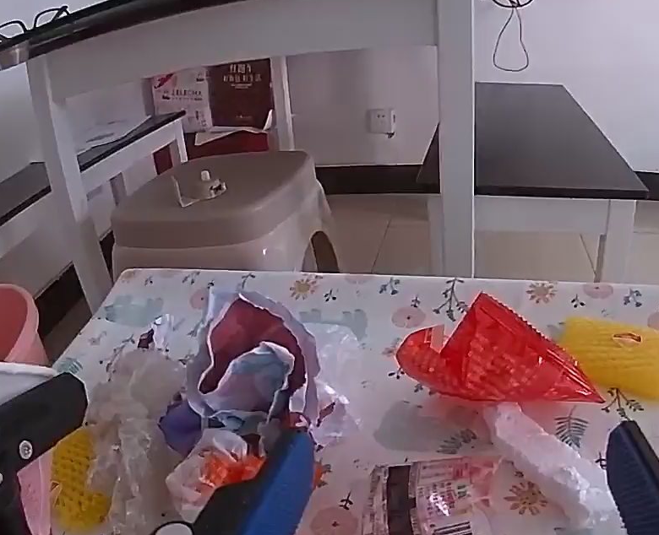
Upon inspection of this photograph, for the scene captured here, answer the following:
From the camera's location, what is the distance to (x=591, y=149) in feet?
2.519

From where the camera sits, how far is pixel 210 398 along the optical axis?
23.5 cm

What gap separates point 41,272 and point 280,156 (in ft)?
3.304

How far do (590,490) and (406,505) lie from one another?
0.288 ft

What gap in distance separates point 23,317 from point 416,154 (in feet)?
5.258

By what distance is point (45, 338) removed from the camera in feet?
4.488

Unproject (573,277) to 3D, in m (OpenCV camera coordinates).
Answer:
(0.638, 0.022, 1.263)

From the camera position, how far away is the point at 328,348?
27.5cm

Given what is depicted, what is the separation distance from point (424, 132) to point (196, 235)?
131.2 centimetres

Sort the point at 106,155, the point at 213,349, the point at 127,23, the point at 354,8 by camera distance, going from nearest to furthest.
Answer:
the point at 213,349 < the point at 354,8 < the point at 127,23 < the point at 106,155

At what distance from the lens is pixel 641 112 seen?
4.948 feet

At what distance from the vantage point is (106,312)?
428 millimetres

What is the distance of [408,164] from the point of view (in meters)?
1.849

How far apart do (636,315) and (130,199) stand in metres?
0.695

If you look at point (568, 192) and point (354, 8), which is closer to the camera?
point (354, 8)

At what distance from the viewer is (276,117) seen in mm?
1694

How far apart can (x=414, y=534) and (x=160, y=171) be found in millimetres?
1942

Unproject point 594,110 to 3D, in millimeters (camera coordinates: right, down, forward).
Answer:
(871, -556, 1546)

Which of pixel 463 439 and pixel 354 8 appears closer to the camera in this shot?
pixel 463 439

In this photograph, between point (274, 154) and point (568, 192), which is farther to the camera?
point (274, 154)

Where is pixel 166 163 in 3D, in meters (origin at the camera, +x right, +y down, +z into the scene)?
(-0.639, -0.393, 1.903)

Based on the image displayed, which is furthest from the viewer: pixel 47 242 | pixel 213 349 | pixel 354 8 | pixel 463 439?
pixel 47 242

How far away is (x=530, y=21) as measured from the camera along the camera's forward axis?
1457mm
